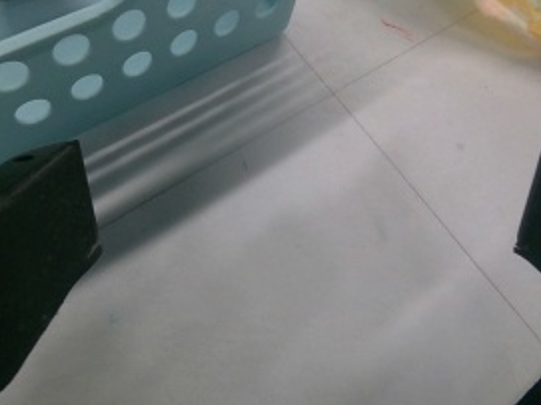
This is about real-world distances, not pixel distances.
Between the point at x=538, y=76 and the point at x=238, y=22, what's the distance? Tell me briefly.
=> I'd say 11.8 cm.
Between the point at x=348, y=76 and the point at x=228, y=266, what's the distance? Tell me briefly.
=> I'd say 8.0 cm.
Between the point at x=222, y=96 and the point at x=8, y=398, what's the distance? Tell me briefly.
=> I'd say 10.2 cm.
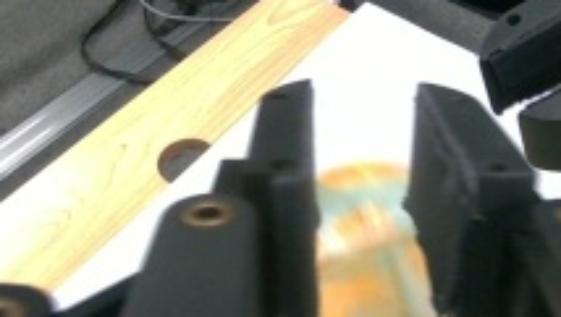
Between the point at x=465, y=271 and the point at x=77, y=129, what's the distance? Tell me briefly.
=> I'd say 127.0 cm.
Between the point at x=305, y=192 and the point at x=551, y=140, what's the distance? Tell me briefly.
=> I'd say 8.4 cm.
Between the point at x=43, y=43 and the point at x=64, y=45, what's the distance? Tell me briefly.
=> I'd say 5.3 cm.
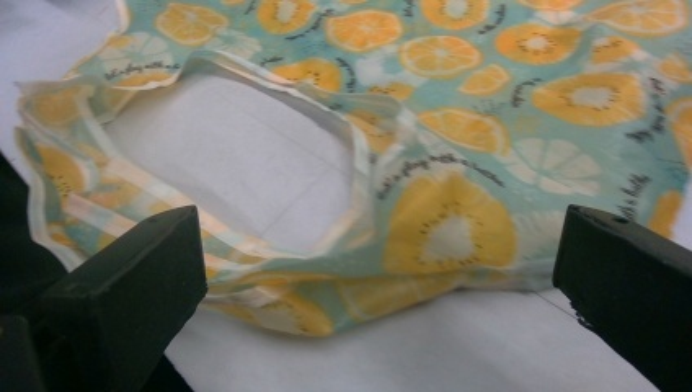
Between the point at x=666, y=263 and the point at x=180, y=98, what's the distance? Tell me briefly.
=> I'd say 23.4 cm.
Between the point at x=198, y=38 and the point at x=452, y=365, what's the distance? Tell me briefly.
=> I'd say 24.5 cm.
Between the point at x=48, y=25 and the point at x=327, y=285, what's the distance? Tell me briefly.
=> I'd say 33.2 cm.
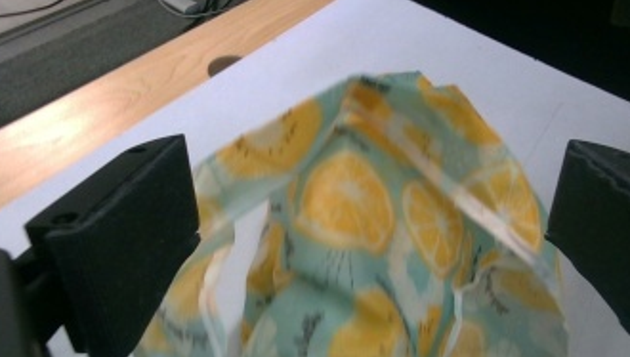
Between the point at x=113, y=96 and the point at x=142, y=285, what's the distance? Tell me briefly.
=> I'd say 40.2 cm.
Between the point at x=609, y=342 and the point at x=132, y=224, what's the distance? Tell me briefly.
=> I'd say 33.3 cm.
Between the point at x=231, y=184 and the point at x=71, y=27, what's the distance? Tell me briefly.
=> I'd say 158.9 cm.
